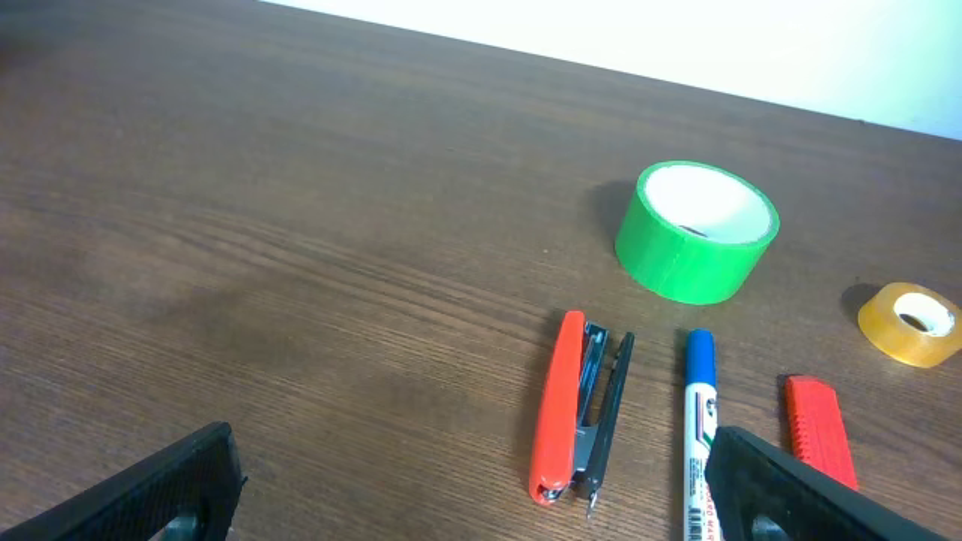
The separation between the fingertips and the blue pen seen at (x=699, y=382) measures 19.8 cm.
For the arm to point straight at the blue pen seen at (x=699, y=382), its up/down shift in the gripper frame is 8.8 cm down.
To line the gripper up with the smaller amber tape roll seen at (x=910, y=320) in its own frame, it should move 28.1 cm to the right and 9.0 cm down.
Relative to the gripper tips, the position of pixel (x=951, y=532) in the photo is lower.
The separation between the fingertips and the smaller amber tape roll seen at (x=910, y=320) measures 35.8 cm.
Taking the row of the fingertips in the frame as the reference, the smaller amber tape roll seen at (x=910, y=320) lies above it.
